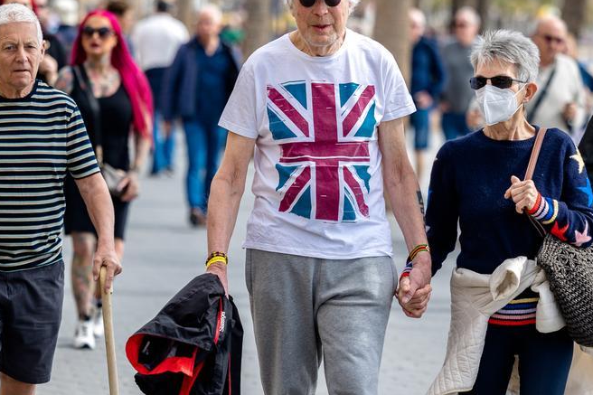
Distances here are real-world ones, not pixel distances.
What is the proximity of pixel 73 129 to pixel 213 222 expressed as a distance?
0.92 meters

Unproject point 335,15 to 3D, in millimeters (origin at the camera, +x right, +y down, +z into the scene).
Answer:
(123, -567, 10186)

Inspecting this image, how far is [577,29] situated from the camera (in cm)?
6306

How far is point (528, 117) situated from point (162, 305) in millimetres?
2665

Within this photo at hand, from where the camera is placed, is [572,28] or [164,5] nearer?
[164,5]

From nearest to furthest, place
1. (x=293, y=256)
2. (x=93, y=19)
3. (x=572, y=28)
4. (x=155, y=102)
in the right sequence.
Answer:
(x=293, y=256)
(x=93, y=19)
(x=155, y=102)
(x=572, y=28)

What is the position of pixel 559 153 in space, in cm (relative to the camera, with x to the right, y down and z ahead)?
(83, -14, 1035)

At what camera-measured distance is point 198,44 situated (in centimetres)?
3001

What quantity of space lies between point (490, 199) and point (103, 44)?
822 centimetres

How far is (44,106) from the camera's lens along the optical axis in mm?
11037

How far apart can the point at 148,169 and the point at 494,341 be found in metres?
30.2

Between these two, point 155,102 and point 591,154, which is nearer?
point 591,154

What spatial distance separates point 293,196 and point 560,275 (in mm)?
859

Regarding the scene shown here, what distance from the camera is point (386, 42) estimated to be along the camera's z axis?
3257 centimetres

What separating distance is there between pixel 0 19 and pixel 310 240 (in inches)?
64.2

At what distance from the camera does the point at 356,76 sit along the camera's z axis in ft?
33.7

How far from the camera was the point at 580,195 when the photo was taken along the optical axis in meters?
10.4

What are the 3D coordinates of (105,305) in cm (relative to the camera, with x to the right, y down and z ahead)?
(-65, 36, 1105)

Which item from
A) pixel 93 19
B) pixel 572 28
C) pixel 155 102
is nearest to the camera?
pixel 93 19

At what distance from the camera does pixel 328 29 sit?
1019 cm

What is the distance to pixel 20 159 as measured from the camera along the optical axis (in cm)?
1088

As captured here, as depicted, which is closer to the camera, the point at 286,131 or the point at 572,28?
the point at 286,131

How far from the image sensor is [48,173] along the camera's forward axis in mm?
10964
